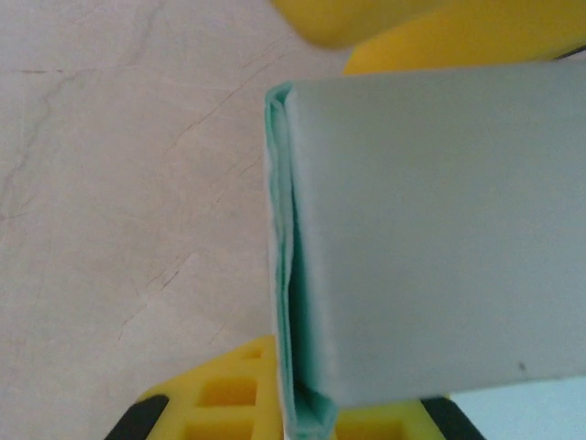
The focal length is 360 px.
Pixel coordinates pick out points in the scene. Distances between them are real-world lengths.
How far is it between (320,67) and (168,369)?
14.6cm

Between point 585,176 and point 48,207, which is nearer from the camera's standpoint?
point 585,176

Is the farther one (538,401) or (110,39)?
(110,39)

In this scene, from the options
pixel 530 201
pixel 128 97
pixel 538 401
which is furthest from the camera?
pixel 128 97

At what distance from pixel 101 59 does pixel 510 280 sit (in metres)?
0.184

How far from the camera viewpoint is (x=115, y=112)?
0.514 feet

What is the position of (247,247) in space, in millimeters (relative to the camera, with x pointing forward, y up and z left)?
(143, -10, 16)

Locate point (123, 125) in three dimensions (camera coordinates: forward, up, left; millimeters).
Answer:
(155, 42, 71)

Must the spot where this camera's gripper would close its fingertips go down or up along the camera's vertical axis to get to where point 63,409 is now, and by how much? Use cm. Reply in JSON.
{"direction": "down", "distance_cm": 2.9}

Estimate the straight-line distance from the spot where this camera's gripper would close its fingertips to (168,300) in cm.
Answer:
6.2

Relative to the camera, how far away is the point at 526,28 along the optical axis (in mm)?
82

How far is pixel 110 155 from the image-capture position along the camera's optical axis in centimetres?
15.1

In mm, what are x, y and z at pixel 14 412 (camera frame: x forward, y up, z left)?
(120, -65, 92)

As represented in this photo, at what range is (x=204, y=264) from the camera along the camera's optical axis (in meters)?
0.139

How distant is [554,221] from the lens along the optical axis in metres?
0.052

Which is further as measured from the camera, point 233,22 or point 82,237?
point 233,22

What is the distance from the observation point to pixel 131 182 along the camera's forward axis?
0.147m

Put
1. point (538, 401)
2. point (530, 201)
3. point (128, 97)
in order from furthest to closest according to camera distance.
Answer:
point (128, 97)
point (538, 401)
point (530, 201)

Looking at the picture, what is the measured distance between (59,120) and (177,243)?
0.253 feet

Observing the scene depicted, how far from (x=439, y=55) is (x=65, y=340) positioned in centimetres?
15.0

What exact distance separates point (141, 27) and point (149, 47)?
0.041 ft

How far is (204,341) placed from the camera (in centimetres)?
13.1

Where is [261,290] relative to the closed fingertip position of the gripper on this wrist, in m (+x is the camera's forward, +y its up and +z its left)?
(0.045, 0.009, 0.011)

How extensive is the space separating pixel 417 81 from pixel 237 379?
62 millimetres

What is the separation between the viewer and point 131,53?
16.7cm

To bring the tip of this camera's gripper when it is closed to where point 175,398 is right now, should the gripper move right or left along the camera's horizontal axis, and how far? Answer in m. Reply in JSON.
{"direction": "left", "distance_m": 0.021}

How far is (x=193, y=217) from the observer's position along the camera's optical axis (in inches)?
5.70
